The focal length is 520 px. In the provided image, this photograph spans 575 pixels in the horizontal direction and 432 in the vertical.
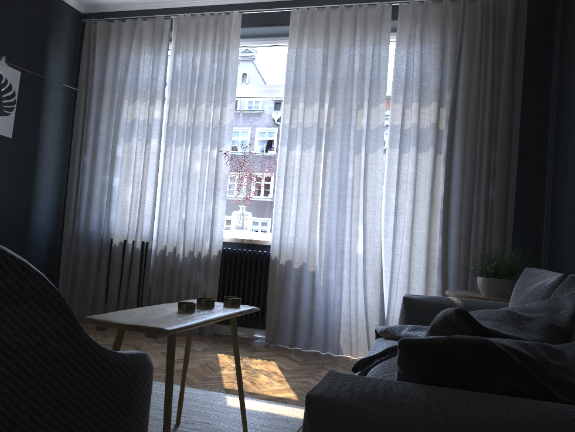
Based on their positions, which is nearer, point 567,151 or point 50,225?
point 567,151

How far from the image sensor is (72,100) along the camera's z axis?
5.16 m

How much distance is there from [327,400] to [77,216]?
4.54 meters

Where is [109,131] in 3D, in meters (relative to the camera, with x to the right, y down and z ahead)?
(-1.65, -0.78, 4.82)

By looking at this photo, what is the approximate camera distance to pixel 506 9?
3869 millimetres

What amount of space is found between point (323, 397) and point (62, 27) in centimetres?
514

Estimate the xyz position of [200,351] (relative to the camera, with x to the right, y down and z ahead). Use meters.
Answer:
(-0.63, 0.98, 3.74)

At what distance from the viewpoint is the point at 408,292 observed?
3881mm

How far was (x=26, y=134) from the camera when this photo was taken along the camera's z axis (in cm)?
462

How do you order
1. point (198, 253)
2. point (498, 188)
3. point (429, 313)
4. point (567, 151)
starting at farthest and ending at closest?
1. point (198, 253)
2. point (498, 188)
3. point (567, 151)
4. point (429, 313)

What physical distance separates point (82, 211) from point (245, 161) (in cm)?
157

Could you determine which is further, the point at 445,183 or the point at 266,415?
the point at 445,183

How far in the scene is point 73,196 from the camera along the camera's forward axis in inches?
192

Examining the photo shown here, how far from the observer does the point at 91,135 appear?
485cm

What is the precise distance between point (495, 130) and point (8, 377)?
12.2 feet

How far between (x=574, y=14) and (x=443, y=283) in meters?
1.97

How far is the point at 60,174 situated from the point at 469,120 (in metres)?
3.76

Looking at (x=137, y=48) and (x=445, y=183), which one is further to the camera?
(x=137, y=48)

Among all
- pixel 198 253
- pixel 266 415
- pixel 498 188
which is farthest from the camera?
pixel 198 253

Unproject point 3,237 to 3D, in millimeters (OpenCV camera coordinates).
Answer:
(-2425, 183, 4444)

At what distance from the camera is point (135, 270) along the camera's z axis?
4.58 meters

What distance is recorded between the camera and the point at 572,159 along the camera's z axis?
3099 mm

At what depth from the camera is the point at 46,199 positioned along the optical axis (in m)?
4.90
